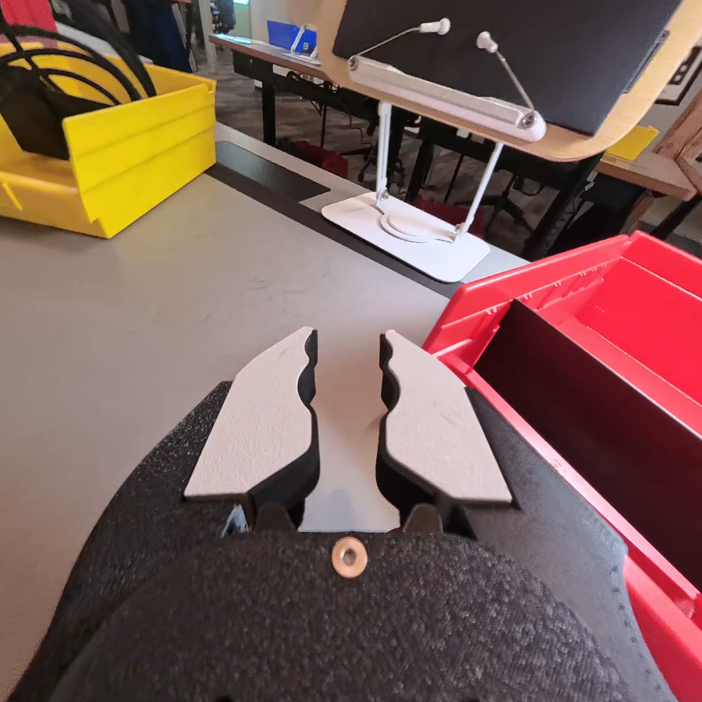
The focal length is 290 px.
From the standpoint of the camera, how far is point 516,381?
22.4 centimetres

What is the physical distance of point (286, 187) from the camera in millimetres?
469

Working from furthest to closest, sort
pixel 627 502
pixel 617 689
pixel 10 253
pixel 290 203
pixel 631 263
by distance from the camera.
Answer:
pixel 290 203
pixel 631 263
pixel 10 253
pixel 627 502
pixel 617 689

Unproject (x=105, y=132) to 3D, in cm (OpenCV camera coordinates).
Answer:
(-21.7, -19.2, 26.0)

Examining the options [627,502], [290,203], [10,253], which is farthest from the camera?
[290,203]

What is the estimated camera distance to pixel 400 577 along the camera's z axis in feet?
0.155

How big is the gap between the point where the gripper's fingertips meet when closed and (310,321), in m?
0.138

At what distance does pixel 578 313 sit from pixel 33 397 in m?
0.499

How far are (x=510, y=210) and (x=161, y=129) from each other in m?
2.633

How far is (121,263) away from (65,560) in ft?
0.810

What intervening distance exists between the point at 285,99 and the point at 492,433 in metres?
5.551

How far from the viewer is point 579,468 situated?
0.201 meters

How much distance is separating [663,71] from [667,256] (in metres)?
0.149

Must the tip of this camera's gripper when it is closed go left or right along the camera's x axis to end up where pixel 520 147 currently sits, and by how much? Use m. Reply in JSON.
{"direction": "right", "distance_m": 0.163}

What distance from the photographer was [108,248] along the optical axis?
0.293 meters

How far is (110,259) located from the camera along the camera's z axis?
282mm

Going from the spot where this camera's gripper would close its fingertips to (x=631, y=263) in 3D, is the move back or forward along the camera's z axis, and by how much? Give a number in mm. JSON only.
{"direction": "forward", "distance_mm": 155}

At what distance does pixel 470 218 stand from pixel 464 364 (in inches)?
10.46

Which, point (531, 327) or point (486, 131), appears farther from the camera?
point (486, 131)

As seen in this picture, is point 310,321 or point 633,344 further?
point 633,344

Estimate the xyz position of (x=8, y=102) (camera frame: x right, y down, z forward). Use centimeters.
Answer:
(-38.3, -27.8, 33.0)

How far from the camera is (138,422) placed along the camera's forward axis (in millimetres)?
186

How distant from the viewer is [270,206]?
16.36 inches

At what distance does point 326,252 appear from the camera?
0.361 m

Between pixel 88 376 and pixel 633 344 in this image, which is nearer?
pixel 88 376

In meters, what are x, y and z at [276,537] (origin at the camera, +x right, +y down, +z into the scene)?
(-0.013, 0.033, 0.052)

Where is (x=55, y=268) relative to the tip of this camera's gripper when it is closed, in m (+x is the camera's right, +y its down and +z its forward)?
(-0.263, -0.066, 0.118)
